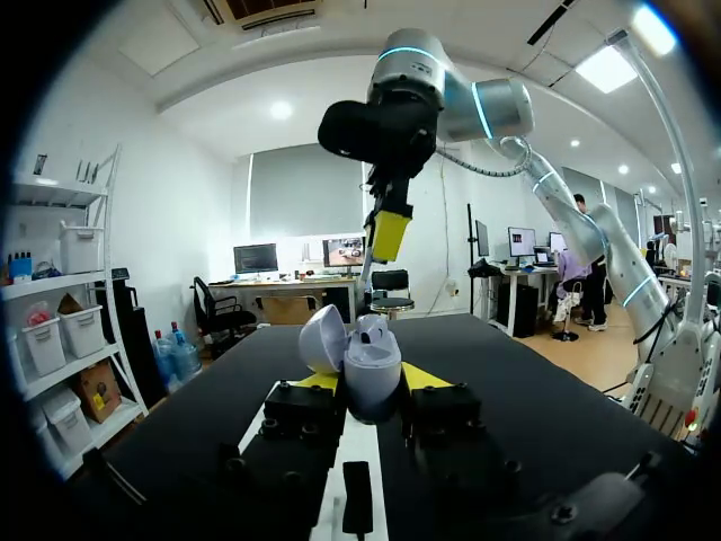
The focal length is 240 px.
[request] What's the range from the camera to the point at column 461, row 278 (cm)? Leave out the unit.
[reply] 291.0
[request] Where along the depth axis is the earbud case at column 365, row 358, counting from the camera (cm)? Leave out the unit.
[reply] 9.5
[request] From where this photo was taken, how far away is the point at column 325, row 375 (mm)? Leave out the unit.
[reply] 100
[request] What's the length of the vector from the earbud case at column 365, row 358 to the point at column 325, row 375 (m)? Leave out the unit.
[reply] 0.022
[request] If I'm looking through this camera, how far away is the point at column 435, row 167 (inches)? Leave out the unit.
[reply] 110.7
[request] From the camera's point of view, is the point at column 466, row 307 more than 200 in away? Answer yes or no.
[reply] No.
